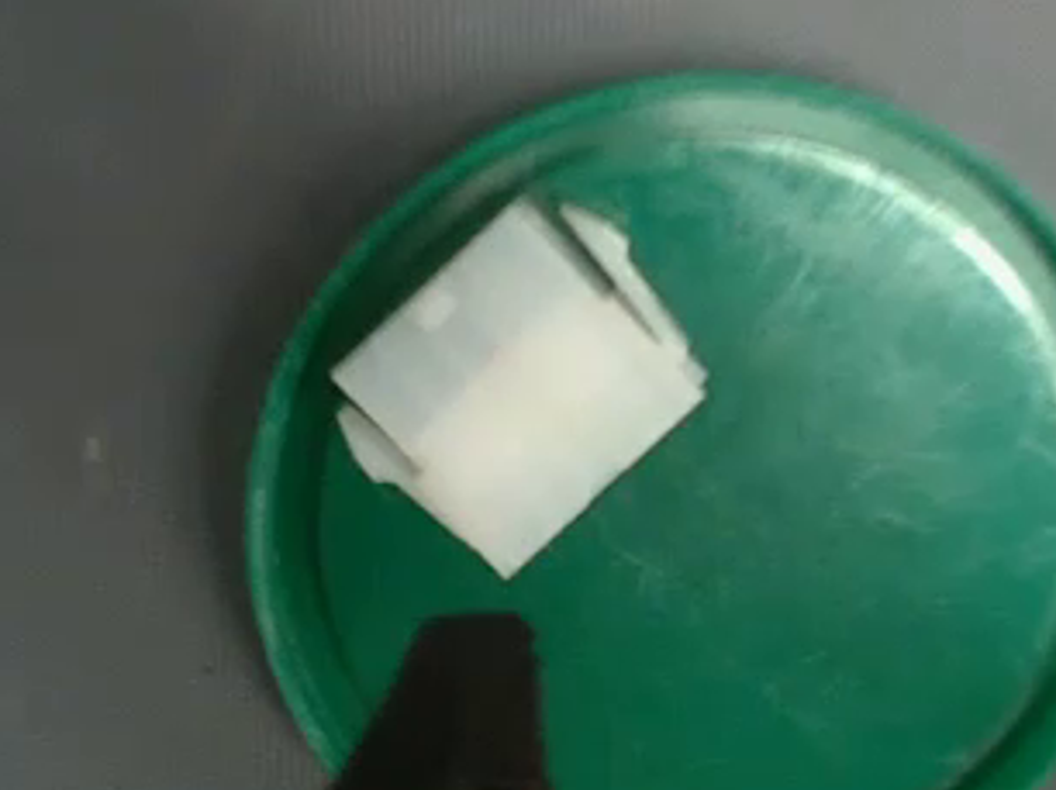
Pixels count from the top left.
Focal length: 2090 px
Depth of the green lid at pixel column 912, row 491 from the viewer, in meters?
0.204
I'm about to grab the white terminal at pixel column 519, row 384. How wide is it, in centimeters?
2.8
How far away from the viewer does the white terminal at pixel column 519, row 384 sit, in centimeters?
18.7
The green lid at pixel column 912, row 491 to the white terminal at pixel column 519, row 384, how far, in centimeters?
4.2
